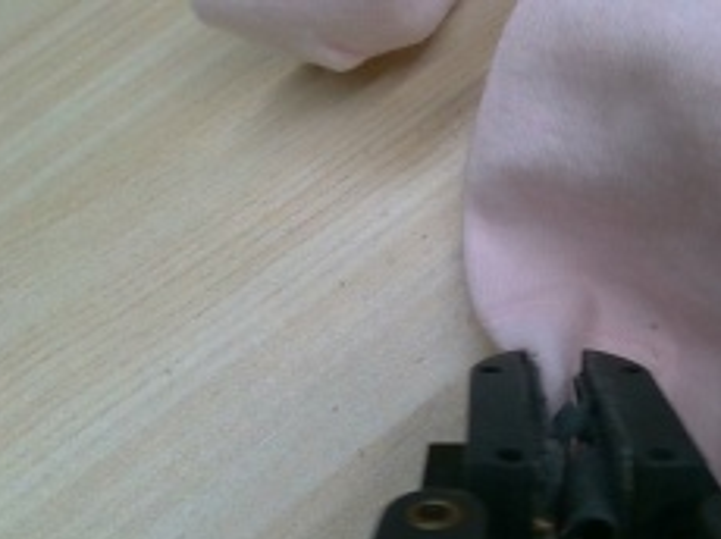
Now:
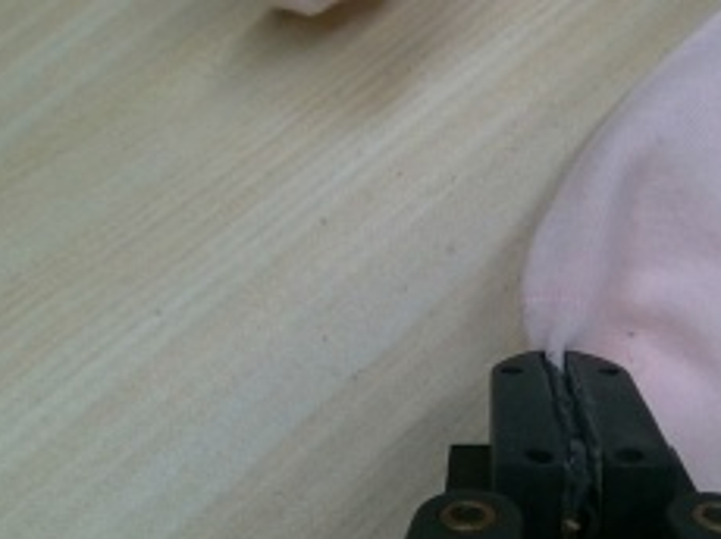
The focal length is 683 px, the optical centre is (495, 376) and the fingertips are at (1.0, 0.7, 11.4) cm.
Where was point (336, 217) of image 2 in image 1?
[356, 280]
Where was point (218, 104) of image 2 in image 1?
[247, 157]
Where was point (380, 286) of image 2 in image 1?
[395, 356]
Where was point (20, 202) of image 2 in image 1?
[44, 250]
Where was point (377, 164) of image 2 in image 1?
[401, 225]
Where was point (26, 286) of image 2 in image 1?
[42, 337]
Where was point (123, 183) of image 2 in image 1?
[146, 235]
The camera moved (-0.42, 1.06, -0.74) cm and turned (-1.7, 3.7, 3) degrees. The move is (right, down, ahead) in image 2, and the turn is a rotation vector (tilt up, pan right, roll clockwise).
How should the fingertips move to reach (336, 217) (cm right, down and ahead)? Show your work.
Same point in image 1: (356, 280)
Lens distortion: small
Corrected for the turn = (356, 280) rotated by (1.7, -3.7, -3) degrees = (303, 266)
Shift in y = 266 − 217 = 49 px
Pixels from centre = 266 − 376 = -110 px
Depth = (focal length × move down − pixels from centre × move ahead) / shift = (683 × 1.06 − (-110) × (-0.74)) / 49 = (723.98 − 81.4) / 49 = 642.58 / 49 = 13.1 cm
Right of the camera = (x − centre x) × depth / focal length = (336 − 495) × 13.1 / 683 = -3.0 cm
Down from the camera = (y − centre y) × depth / focal length = (217 − 376) × 13.1 / 683 = -3.0 cm
Offset = (right, down, depth) − fingertips = (-3.0, -3.0, 13.1) − (1.0, 0.7, 11.4) = (-4.0, -3.7, 1.7) cm
If I closed now, would that point be between the fingertips? no
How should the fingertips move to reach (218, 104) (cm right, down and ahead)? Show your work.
Same point in image 1: (247, 157)
Lens distortion: small
Corrected for the turn = (247, 157) rotated by (1.7, -3.7, -3) degrees = (181, 143)
Shift in y = 143 − 104 = 39 px
Pixels from centre = 143 − 376 = -233 px
Depth = (focal length × move down − pixels from centre × move ahead) / shift = (683 × 1.06 − (-233) × (-0.74)) / 39 = (723.98 − 172.42) / 39 = 551.56 / 39 = 14.1 cm
Right of the camera = (x − centre x) × depth / focal length = (218 − 495) × 14.1 / 683 = -5.7 cm
Down from the camera = (y − centre y) × depth / focal length = (104 − 376) × 14.1 / 683 = -5.6 cm
Offset = (right, down, depth) − fingertips = (-5.7, -5.6, 14.1) − (1.0, 0.7, 11.4) = (-6.7, -6.3, 2.7) cm
If I closed now, would that point be between the fingertips? no
